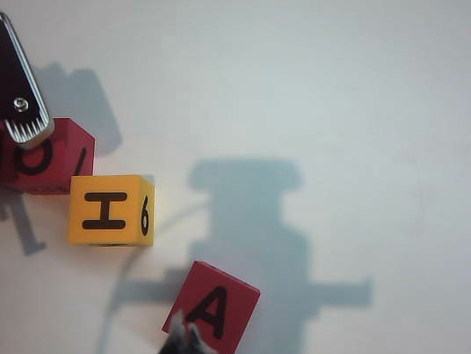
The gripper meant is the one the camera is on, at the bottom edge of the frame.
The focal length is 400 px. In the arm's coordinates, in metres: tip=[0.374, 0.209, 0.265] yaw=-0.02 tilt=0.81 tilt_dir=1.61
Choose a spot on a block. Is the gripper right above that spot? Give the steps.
Block: at (216, 311)
Going straight down, the gripper lands at: (227, 306)
Gap right in the picture ≈ -0.007 m
Gap up in the picture ≈ -0.003 m
Picture right, in the arm's axes = (cos(yaw), sin(yaw)) = (cos(-0.02), sin(-0.02)) = (1.000, -0.020)
Picture up, in the arm's axes = (-sin(yaw), cos(yaw)) = (0.020, 1.000)
Move = gap right · picture right + gap up · picture up = -0.007 · (1.000, -0.020) + (-0.003) · (0.020, 1.000) = (-0.007, -0.003) m
Goal = tip + move = (0.374, 0.209) + (-0.007, -0.003) = (0.367, 0.206) m
Distance to move = √((-0.007)² + (-0.003)²) = 0.008 m
Lined up (within 0.02 m)? 0.008 < 0.02, so yes
